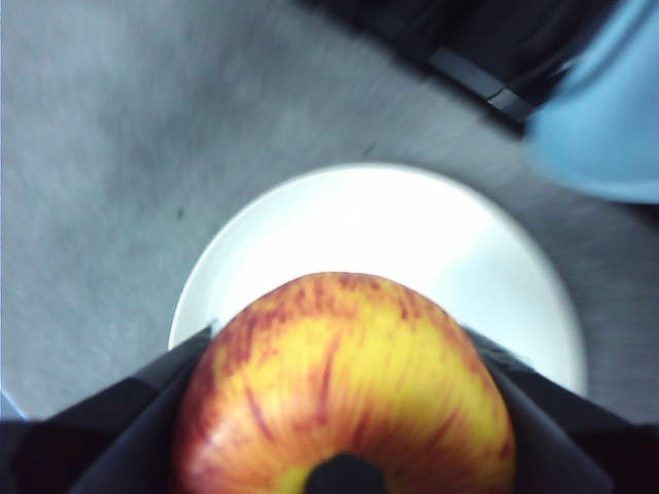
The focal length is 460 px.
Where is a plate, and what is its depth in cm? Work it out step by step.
Pixel: (408, 225)
Edge pixels: (207, 247), (564, 288)
Span in the image = sqrt((564 - 207)^2 + (288 - 247)^2) = 359 px
Actual span ≈ 19.0 cm
Depth = focal length * actual span / span in the image = 460 * 19.0 / 359 = 24.3 cm
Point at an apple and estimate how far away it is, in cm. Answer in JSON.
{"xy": [342, 362], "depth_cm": 7.6}
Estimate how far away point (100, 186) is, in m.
0.294
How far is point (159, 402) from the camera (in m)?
0.086
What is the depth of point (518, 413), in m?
0.090
